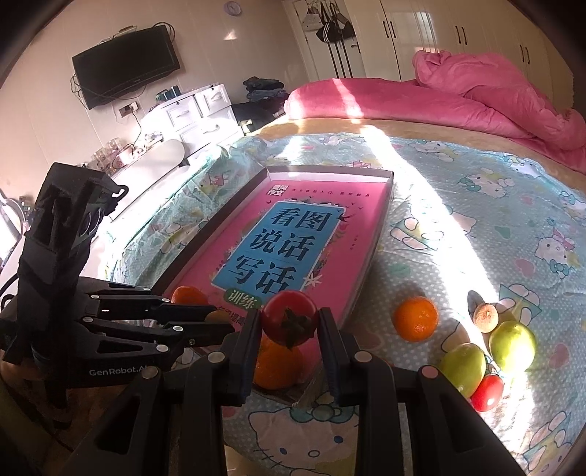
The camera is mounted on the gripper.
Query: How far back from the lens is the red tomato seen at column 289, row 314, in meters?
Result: 0.108
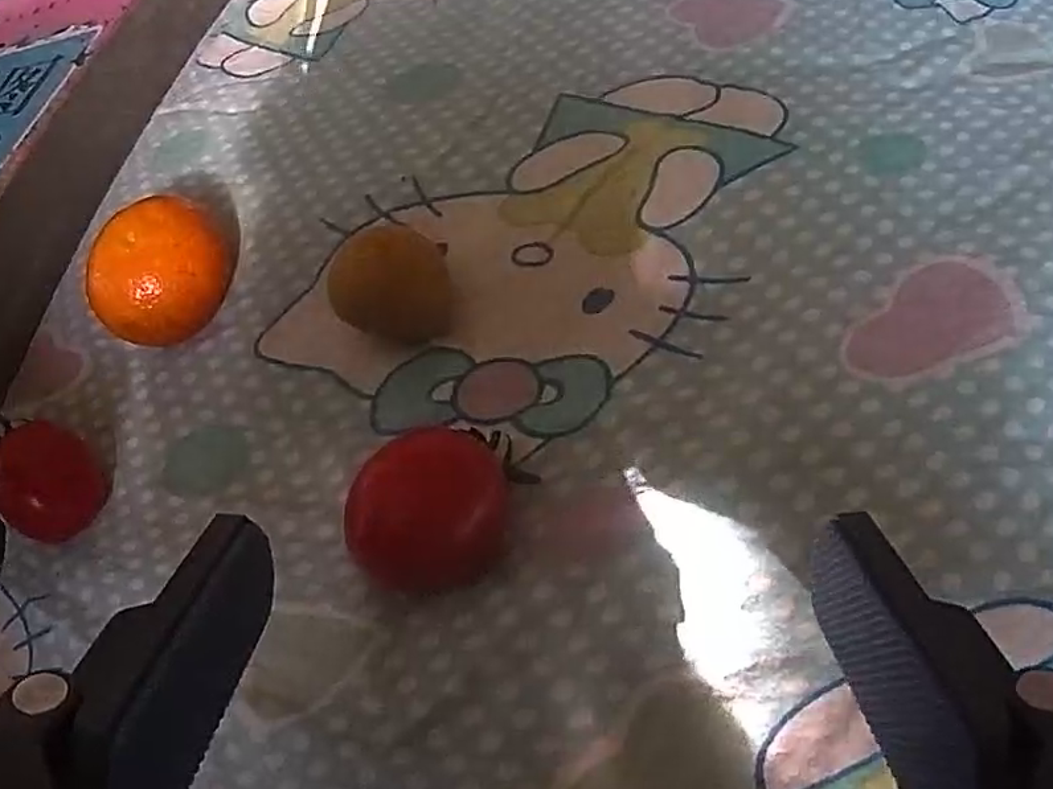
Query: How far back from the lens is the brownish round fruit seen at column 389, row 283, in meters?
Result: 0.174
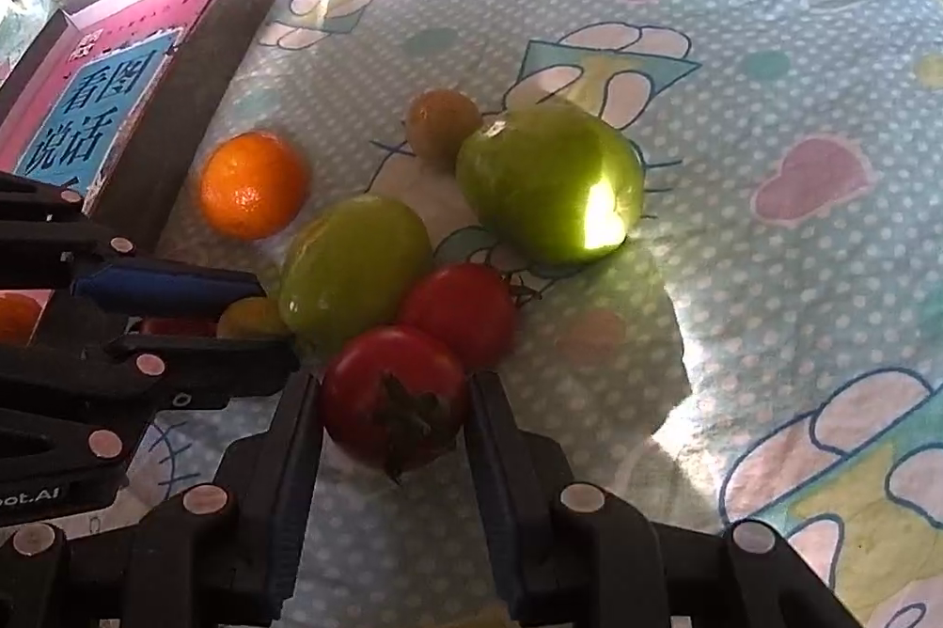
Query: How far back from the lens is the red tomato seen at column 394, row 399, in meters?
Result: 0.106
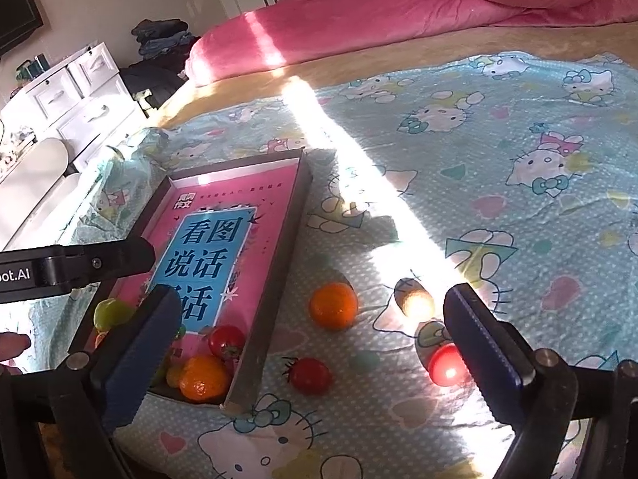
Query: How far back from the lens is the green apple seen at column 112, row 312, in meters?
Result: 0.296
